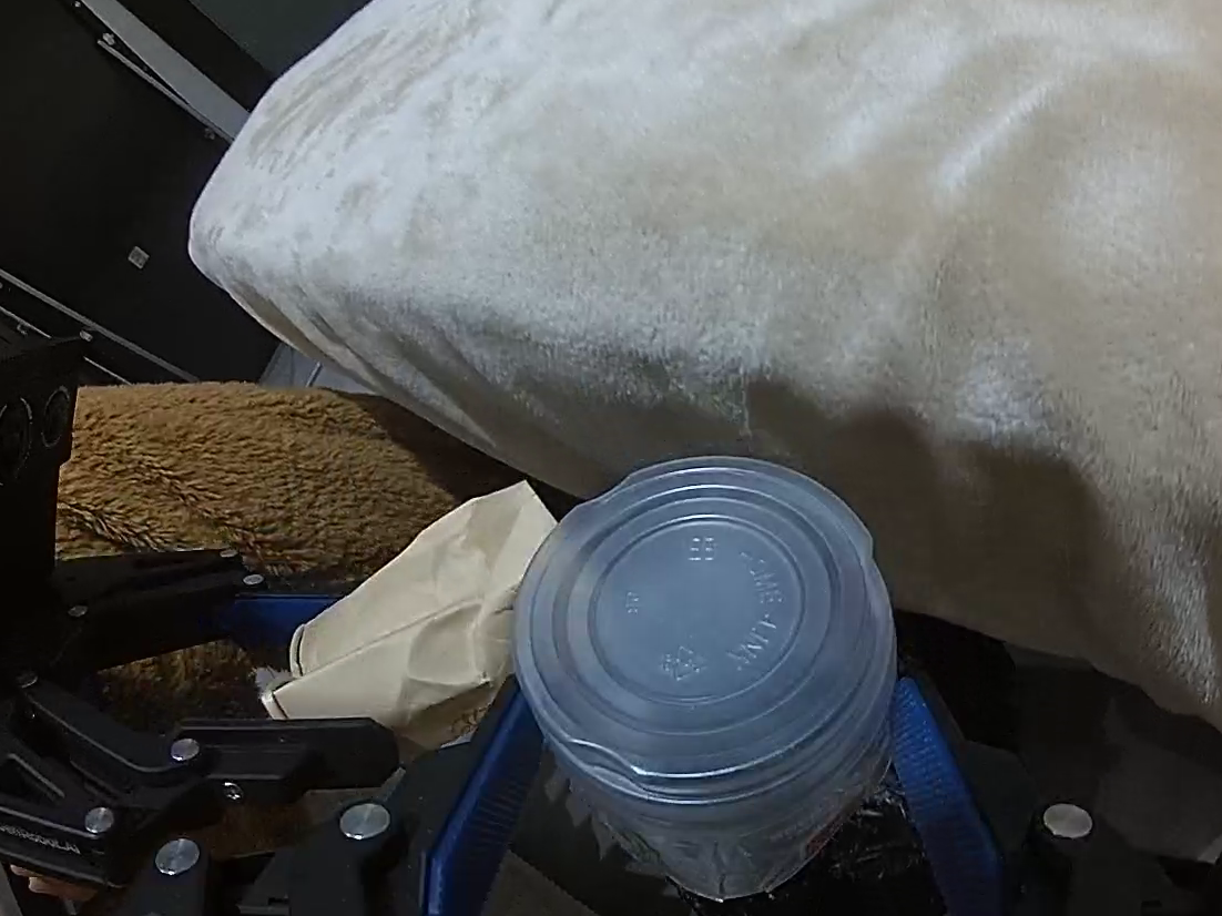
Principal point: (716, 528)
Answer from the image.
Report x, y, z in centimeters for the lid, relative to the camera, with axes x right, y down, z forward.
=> [-0.1, 1.4, 9.7]
